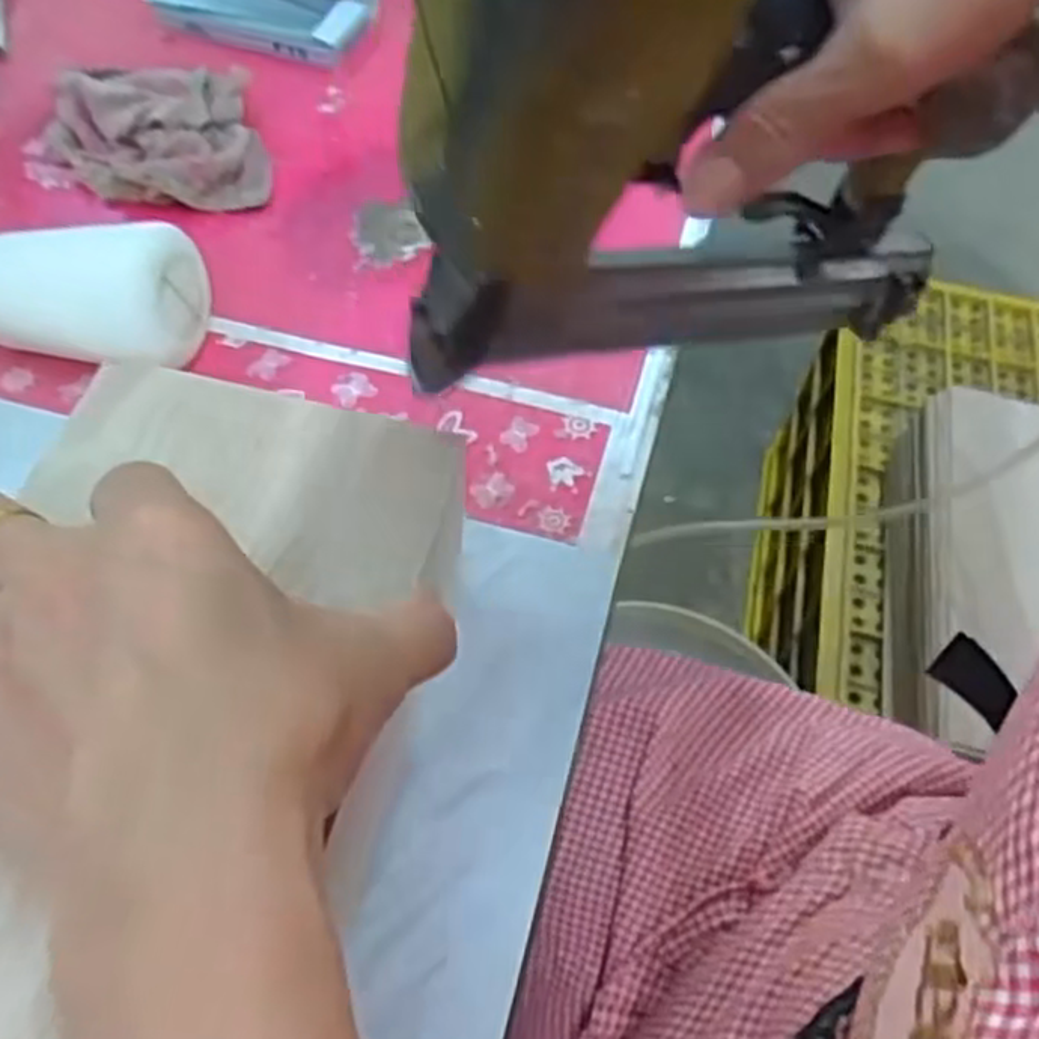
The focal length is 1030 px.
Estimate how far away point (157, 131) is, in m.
0.554
